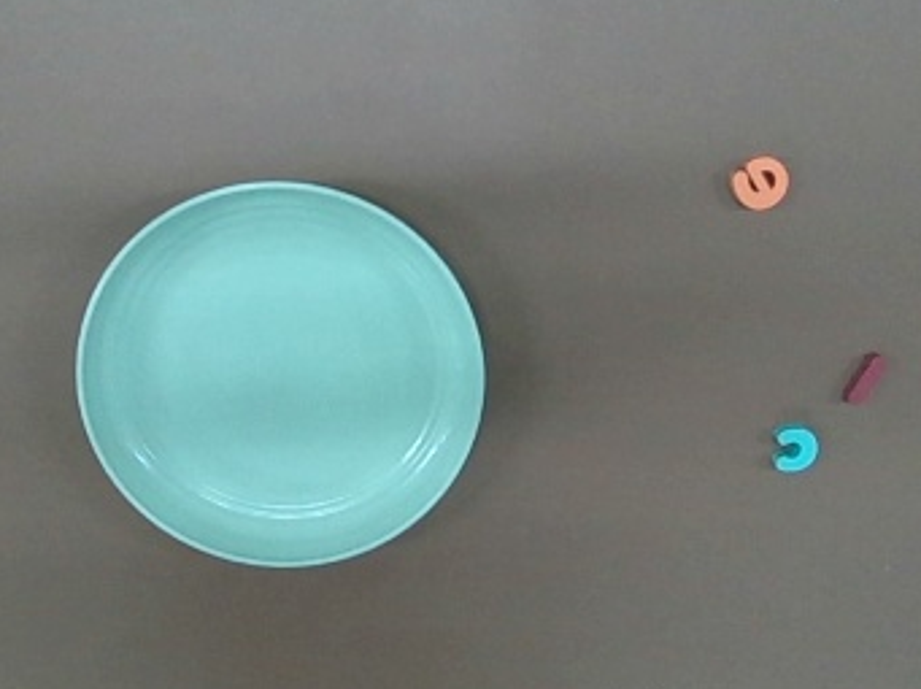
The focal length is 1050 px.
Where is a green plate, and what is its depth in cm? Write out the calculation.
Pixel: (282, 374)
Opposite edges: (99, 283), (461, 465)
Size in the image = √((461 − 99)² + (465 − 283)²) = 405 px
Real size ≈ 19.8 cm
Depth = focal length × real size ÷ size in the image = 1050 × 19.8 ÷ 405 = 51.3 cm
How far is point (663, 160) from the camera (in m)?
0.506
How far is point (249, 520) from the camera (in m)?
0.544
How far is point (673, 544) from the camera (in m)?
0.565
